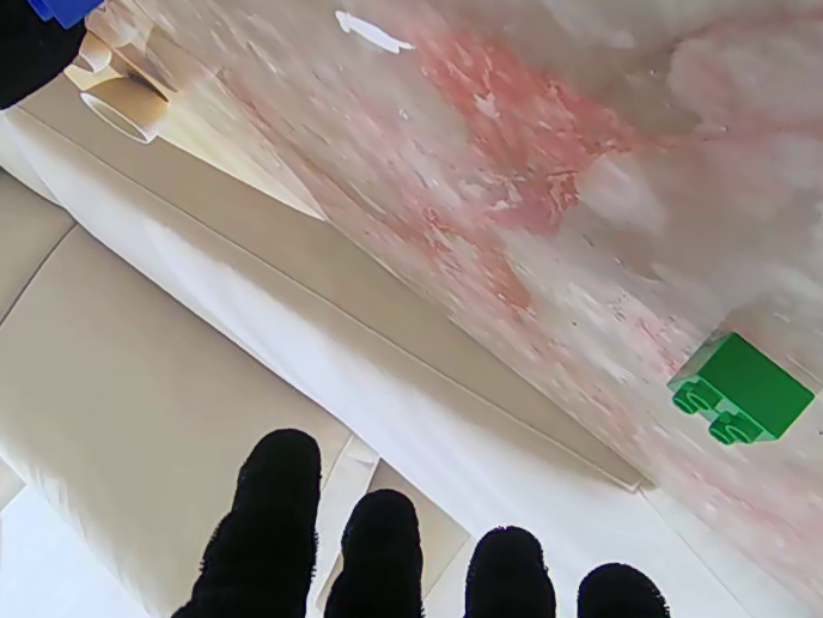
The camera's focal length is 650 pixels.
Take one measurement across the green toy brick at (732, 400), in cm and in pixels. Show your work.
Actual size ≈ 3.3 cm
Edges: (709, 429), (768, 358)
Apparent size = √((768 - 709)² + (429 - 358)²) = 92 px
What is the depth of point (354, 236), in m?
0.535
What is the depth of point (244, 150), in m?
0.577
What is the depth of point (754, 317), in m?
0.199
